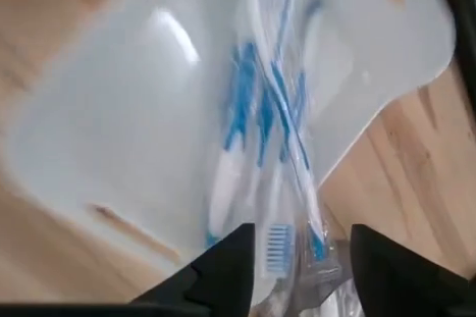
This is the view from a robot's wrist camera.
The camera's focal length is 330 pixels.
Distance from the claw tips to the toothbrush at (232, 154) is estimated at 86mm.
